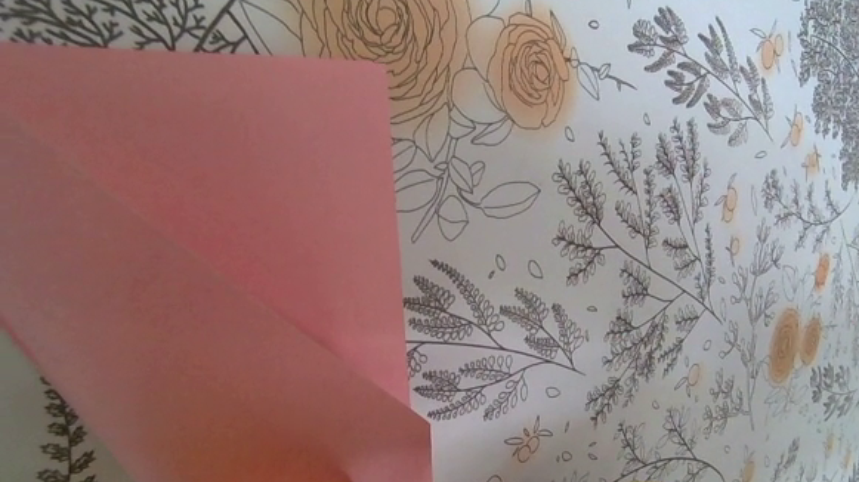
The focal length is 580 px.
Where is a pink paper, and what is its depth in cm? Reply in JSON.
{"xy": [201, 274], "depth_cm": 9.1}
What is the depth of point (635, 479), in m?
0.205
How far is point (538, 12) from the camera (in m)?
0.138
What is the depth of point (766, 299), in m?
0.265
